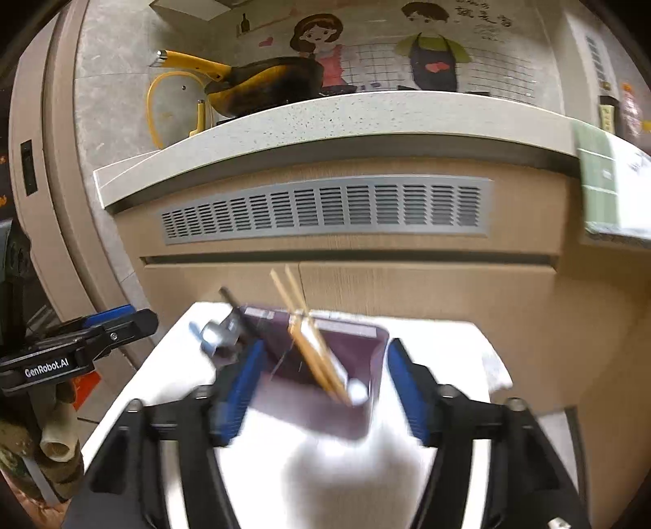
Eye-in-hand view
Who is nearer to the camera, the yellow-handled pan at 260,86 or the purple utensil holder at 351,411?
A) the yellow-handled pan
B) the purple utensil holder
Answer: B
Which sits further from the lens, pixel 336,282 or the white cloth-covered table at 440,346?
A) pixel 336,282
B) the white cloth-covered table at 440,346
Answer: A
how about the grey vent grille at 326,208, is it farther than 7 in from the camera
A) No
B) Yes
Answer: B
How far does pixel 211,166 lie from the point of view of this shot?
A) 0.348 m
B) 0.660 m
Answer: A
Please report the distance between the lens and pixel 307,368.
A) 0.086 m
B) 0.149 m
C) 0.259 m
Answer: C
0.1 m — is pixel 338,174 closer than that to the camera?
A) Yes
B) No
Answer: B
